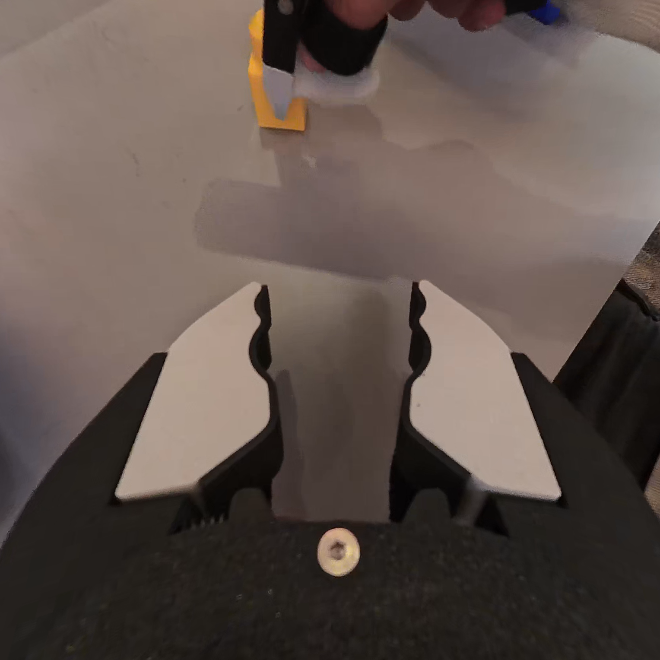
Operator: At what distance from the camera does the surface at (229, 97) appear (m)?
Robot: Roughly 0.241 m from the viewpoint.
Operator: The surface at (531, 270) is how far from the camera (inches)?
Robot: Maybe 8.1 in.
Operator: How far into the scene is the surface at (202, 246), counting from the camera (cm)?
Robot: That's 20.7 cm.
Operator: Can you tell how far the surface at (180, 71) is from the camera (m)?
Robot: Looks like 0.247 m.
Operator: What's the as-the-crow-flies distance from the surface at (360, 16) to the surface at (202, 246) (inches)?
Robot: The distance is about 5.4 in.
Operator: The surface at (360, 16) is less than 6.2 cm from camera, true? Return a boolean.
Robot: false
